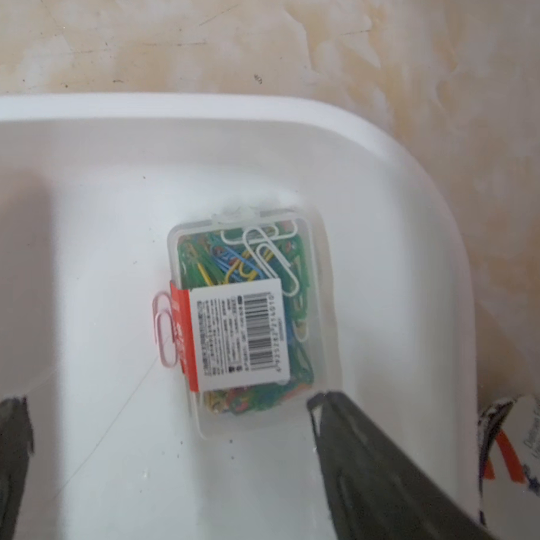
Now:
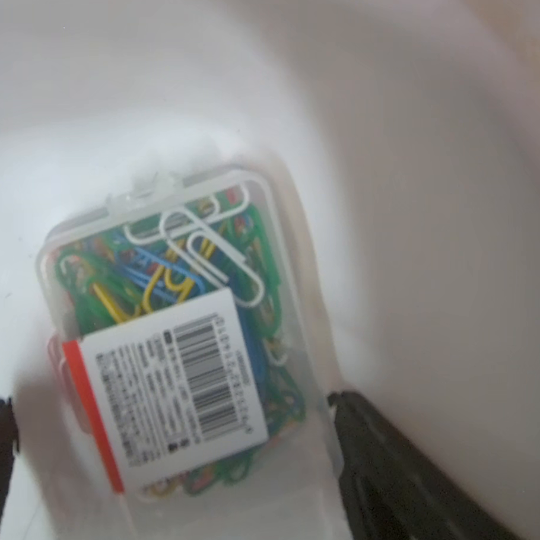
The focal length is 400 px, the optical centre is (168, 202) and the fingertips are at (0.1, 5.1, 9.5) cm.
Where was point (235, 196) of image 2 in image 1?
[289, 227]
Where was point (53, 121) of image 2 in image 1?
[185, 162]
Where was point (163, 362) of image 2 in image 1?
[234, 314]
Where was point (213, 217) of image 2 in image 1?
[274, 237]
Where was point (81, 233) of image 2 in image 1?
[195, 231]
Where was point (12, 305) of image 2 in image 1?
[140, 266]
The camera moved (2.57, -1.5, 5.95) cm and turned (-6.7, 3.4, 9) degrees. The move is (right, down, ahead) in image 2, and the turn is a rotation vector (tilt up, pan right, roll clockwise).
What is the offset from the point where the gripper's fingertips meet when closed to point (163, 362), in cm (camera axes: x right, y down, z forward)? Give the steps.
Match in image 1: (234, 314)
Lens distortion: small
With the camera's turn undone = (234, 314) rotated by (6.7, -3.4, -9) degrees = (221, 255)
Disparity in y = 255 − 362 = -107 px
Pixels from centre = 255 − 202 = 53 px
Depth = (focal length × move down − pixels from centre × move ahead) / disparity = (400 × (-1.5) − 53 × 5.95) / (-107) = (-600 − 315.35) / (-107) = -915.35 / (-107) = 8.6 cm
Right of the camera ≈ -0.1 cm
Down from the camera ≈ 3.2 cm
Offset = (right, down, depth) − fingertips = (-0.1, 3.2, 8.6) − (0.1, 5.1, 9.5) = (-0.2, -1.9, -0.9) cm
Between the fingers? no
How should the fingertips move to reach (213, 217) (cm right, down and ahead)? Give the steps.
Match in image 1: (274, 237)
Lens distortion: small
With the camera's turn undone = (274, 237) rotated by (6.7, -3.4, -9) degrees = (249, 175)
Disparity in y = 175 − 217 = -42 px
Pixels from centre = 175 − 202 = -27 px
Depth = (focal length × move down − pixels from centre × move ahead) / disparity = (400 × (-1.5) − (-27) × 5.95) / (-42) = (-600 − (-160.65)) / (-42) = -439.35 / (-42) = 10.5 cm
Right of the camera = (x − centre x) × depth / focal length = (213 − 168) × 10.5 / 400 = 1.2 cm
Down from the camera = (y − centre y) × depth / focal length = (217 − 202) × 10.5 / 400 = 0.4 cm
Offset = (right, down, depth) − fingertips = (1.2, 0.4, 10.5) − (0.1, 5.1, 9.5) = (1.1, -4.7, 1.0) cm
Between the fingers? no
